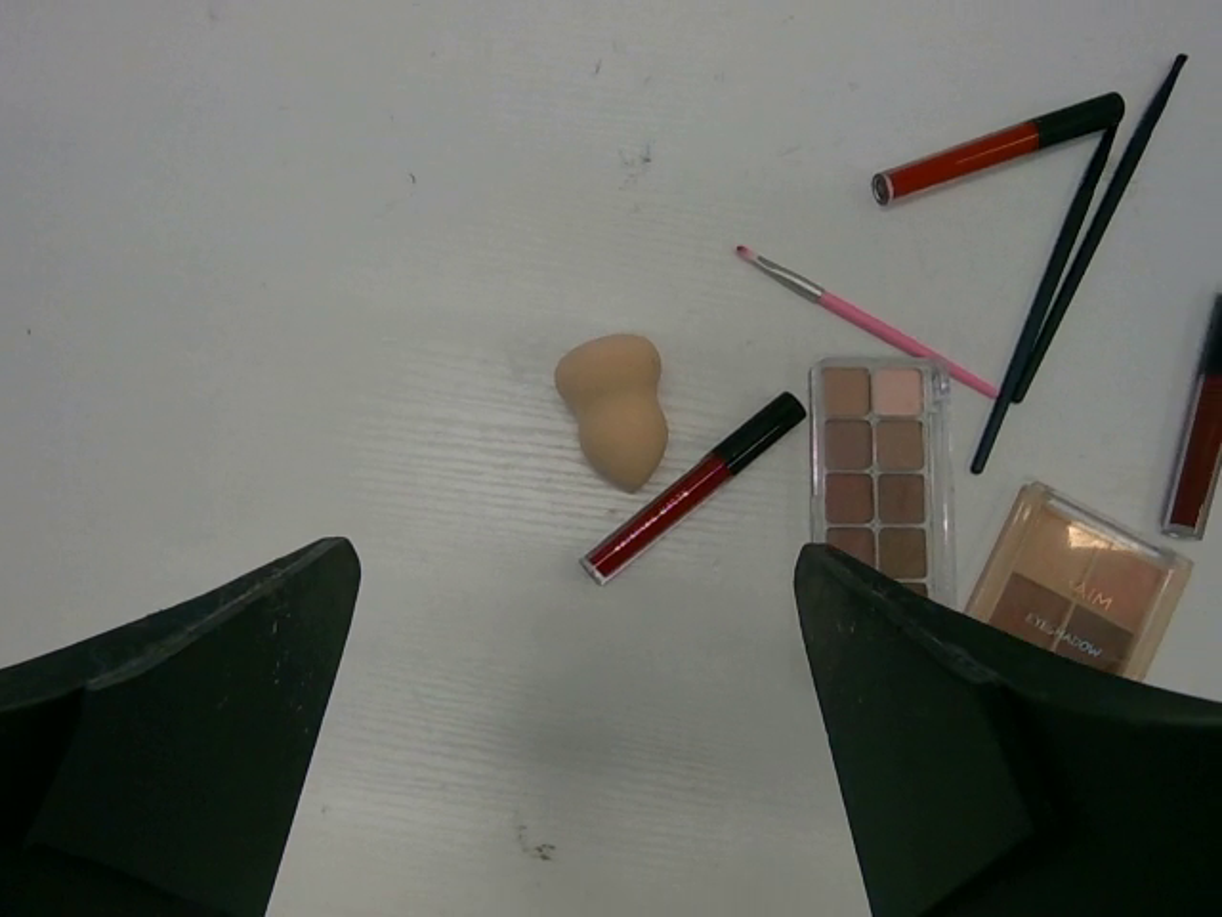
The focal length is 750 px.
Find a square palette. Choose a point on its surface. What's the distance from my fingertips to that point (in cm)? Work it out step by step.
Where the fingertips would meet: at (575, 555), depth: about 14.9 cm
Square palette: at (1070, 583), depth: about 28.4 cm
Forward = object depth - fingertip depth = 28.4 - 14.9 = 13.5 cm
Right of the fingertips: about 18.5 cm
Down from the fingertips: about 2.7 cm
Straight-line distance = sqrt(forward^2 + right^2 + down^2) = sqrt(13.5^2 + 18.5^2 + 2.7^2) = 23.1 cm
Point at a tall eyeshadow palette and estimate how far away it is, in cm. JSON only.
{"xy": [875, 469], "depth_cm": 28.9}
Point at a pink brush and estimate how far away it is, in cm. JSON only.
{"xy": [869, 321], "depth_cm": 29.6}
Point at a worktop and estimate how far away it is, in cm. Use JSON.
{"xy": [287, 230], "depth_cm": 30.1}
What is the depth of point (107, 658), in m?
0.085
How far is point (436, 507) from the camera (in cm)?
29.1
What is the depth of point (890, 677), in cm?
10.1
